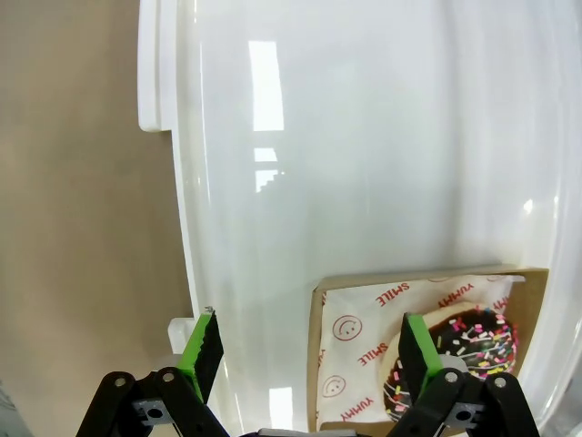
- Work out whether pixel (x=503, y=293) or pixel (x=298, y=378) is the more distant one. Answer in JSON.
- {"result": "pixel (x=298, y=378)"}
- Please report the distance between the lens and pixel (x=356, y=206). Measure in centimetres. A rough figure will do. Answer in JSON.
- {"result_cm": 17}
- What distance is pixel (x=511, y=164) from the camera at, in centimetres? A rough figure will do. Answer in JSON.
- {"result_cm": 17}
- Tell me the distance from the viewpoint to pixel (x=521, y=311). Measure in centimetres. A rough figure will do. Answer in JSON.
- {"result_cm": 17}
